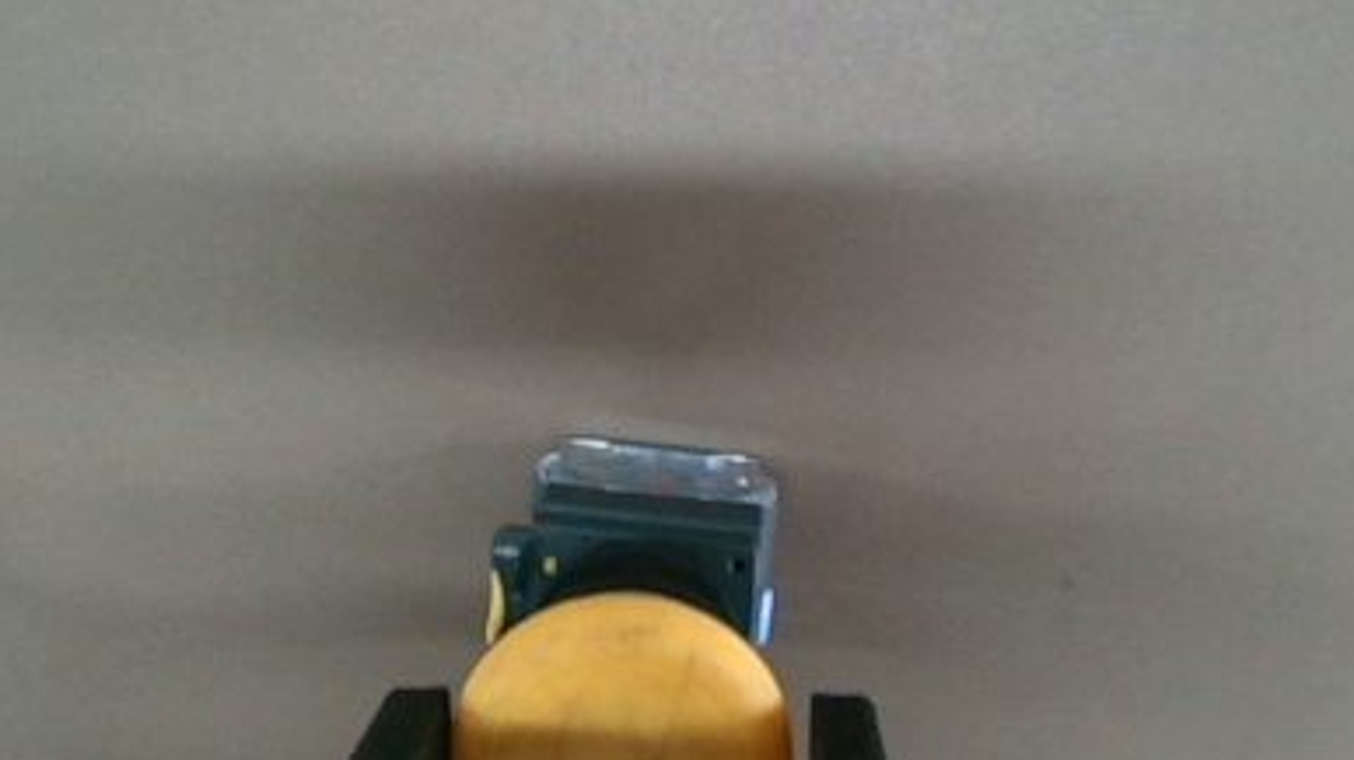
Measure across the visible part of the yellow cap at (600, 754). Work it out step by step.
Actual size ≈ 3.7 cm
Endpoints: (453, 754), (788, 754)
Size in the image = 788 - 453 = 335 px
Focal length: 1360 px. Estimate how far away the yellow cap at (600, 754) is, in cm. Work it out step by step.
Distance from the camera = focal length * actual size / size in the image = 1360 * 3.7 / 335 = 15.0 cm
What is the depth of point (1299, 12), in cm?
21.1
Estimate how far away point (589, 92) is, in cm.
21.4
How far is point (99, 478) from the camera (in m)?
0.226
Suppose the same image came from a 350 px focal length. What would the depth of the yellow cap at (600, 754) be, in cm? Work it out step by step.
Distance from the camera = focal length * actual size / size in the image = 350 * 3.7 / 335 = 3.9 cm
